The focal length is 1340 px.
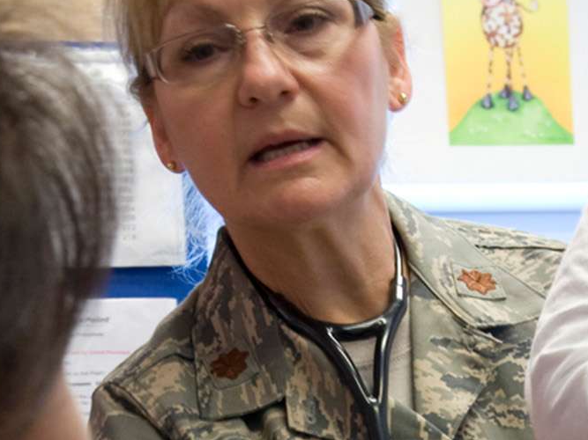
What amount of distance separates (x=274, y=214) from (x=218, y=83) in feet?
0.56

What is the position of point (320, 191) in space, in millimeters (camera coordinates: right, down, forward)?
(30, -32, 1495)

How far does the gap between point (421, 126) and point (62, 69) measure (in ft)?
7.35

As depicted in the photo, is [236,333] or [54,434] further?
[236,333]

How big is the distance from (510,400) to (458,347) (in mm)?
86

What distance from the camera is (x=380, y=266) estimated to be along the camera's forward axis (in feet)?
5.39

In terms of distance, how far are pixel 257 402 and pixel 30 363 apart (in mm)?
835

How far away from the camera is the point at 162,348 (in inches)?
61.3

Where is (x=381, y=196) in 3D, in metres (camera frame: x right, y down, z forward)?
(0.11, -0.03, 1.72)

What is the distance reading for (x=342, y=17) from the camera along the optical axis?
1595 millimetres

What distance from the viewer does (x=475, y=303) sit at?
1593 millimetres

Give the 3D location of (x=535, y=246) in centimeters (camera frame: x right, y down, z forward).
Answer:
(32, 4, 176)

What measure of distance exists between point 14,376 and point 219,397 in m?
0.84

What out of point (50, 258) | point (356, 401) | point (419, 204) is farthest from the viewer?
point (419, 204)

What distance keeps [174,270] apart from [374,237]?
569 millimetres

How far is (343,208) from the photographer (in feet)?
5.15

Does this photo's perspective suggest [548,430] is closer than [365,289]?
Yes

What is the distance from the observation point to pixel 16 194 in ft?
2.09

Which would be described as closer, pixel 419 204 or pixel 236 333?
pixel 236 333

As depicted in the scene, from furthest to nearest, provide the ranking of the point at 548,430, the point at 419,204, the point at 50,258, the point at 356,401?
1. the point at 419,204
2. the point at 356,401
3. the point at 548,430
4. the point at 50,258

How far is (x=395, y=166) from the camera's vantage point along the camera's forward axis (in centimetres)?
285

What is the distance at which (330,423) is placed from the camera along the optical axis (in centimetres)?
147

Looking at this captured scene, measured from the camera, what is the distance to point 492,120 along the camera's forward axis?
2912 mm
